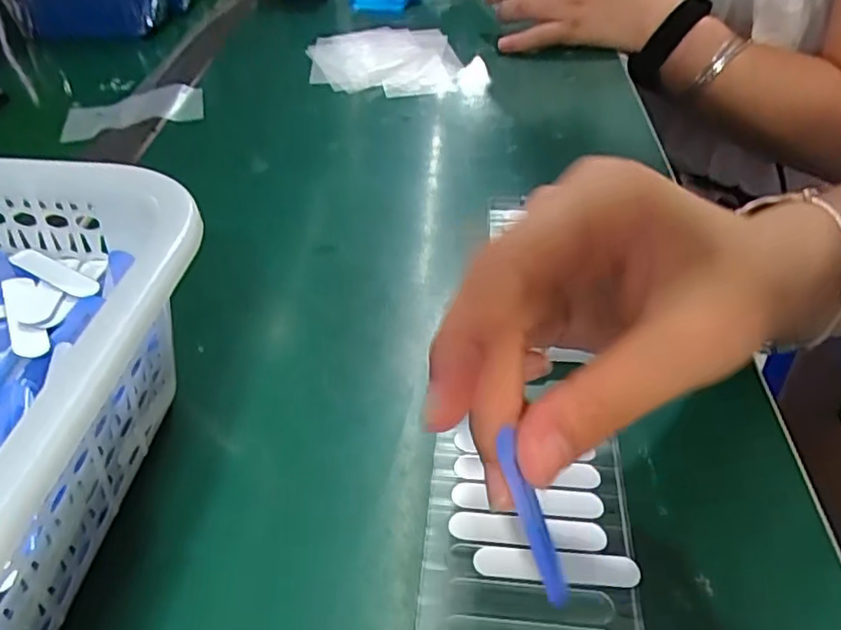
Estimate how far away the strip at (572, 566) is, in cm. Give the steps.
Opposite edges: (472, 561), (641, 574)
Physical size ≈ 5.4 cm
Size in the image = √((641 - 472)² + (574 - 561)²) = 169 px
Focal length ≈ 590 px
Depth = focal length × physical size / size in the image = 590 × 5.4 / 169 = 18.9 cm
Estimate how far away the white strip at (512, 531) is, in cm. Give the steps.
Opposite edges: (448, 525), (607, 539)
Physical size ≈ 5.3 cm
Size in the image = √((607 - 448)² + (539 - 525)²) = 160 px
Depth = focal length × physical size / size in the image = 590 × 5.3 / 160 = 19.5 cm
